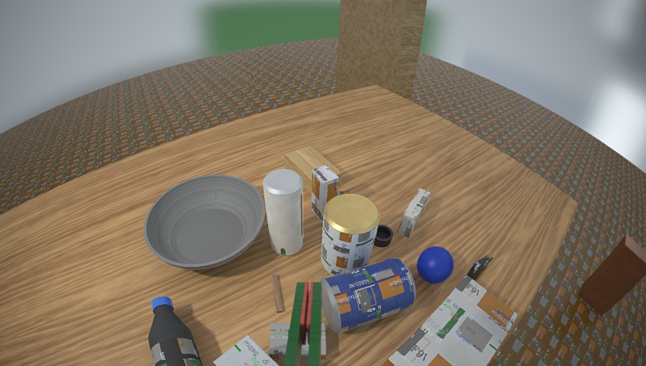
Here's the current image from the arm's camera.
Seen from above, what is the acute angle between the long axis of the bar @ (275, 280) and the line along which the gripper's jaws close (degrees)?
77°
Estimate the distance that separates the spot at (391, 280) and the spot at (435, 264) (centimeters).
8.6 centimetres
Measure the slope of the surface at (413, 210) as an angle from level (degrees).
0°
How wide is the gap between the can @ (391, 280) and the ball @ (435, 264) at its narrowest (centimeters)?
3.9 centimetres
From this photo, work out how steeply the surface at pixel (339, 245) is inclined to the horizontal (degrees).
90°
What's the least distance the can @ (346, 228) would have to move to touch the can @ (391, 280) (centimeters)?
1.0 centimetres
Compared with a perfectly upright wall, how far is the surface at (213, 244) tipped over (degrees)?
90°
